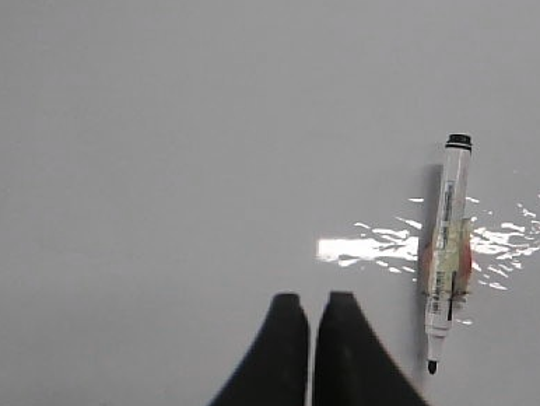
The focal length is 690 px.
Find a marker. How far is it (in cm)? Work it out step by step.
Location: (446, 287)
Endpoints: (443, 344), (451, 135)
Apparent size = sqrt((451 - 443)**2 + (344 - 135)**2) = 209 px
True size ~ 11.9 cm
Depth = focal length * true size / apparent size = 690 * 11.9 / 209 = 39.3 cm
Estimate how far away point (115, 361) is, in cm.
39.5
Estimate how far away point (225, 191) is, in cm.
41.7
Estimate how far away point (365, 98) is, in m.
0.434
